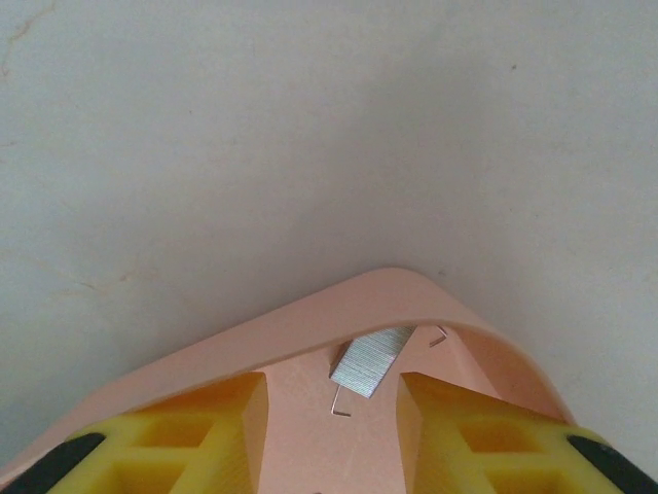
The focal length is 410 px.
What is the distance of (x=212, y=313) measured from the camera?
121mm

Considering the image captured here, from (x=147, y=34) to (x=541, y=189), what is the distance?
0.102 m

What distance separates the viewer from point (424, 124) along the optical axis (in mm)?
93

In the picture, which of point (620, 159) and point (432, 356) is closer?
point (620, 159)

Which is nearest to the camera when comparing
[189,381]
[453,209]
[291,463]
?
[189,381]

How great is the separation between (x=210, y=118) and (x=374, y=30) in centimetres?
4.5

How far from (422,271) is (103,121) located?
0.094 m

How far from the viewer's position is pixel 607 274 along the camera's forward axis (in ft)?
0.312

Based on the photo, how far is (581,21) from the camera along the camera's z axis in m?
0.081

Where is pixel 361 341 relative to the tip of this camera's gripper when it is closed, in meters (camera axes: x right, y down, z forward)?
(0.008, -0.009, 0.014)

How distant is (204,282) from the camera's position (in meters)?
0.118

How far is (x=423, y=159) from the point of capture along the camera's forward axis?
3.75 inches

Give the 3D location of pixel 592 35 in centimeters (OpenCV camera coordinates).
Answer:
(5.4, -4.3, 8.1)

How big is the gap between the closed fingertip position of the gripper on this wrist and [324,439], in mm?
41

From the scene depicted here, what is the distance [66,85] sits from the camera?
0.352 ft

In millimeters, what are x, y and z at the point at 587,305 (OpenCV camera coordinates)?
(64, 14, 98)

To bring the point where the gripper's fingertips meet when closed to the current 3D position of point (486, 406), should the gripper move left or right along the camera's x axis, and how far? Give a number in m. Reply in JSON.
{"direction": "right", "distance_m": 0.028}

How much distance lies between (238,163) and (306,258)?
31mm

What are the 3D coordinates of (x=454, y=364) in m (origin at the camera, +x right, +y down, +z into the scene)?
(0.034, 0.032, 0.108)

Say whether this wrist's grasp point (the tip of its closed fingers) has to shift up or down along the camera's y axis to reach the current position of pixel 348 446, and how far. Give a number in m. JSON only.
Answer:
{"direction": "down", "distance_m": 0.028}

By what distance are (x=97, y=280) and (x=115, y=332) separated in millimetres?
19

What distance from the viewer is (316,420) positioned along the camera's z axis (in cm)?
12.4

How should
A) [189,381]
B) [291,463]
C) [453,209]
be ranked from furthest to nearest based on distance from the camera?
[291,463] > [453,209] > [189,381]

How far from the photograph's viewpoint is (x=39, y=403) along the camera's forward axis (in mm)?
149

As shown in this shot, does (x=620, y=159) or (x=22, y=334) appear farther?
(x=22, y=334)

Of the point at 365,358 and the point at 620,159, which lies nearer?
the point at 620,159

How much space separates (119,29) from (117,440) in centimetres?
9.4
